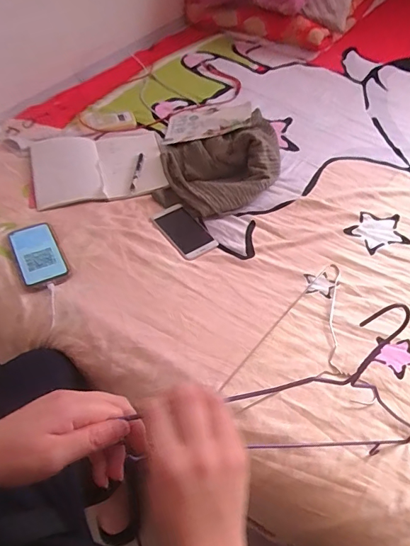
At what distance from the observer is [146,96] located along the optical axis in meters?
1.13

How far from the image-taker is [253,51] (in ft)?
4.22

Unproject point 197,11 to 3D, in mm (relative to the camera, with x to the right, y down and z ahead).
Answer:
(-8, -773, 1336)

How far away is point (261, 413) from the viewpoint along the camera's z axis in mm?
575

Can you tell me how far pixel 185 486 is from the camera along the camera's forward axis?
27.3 cm

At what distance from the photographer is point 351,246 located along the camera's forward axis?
784 millimetres

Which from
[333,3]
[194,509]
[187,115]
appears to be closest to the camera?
[194,509]

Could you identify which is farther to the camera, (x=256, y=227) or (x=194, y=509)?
(x=256, y=227)

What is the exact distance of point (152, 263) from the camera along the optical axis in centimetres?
78.0

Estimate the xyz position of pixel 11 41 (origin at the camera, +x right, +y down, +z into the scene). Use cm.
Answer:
(-50.5, -61.3, 127.4)

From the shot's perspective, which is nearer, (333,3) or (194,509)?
(194,509)

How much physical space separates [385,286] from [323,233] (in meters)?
0.17

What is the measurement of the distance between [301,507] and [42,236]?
66.3 cm

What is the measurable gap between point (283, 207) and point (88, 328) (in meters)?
0.45

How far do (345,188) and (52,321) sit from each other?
0.64 meters

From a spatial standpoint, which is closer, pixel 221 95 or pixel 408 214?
pixel 408 214

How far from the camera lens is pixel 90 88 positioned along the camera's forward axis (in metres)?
1.20

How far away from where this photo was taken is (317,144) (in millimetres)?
994

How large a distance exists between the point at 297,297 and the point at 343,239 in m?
0.18

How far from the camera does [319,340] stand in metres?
0.65

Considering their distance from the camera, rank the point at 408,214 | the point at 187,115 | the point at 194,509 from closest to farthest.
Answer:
the point at 194,509 < the point at 408,214 < the point at 187,115

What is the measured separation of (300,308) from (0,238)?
57.9cm

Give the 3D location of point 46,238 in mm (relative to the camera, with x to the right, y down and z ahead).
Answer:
(-290, -59, 833)
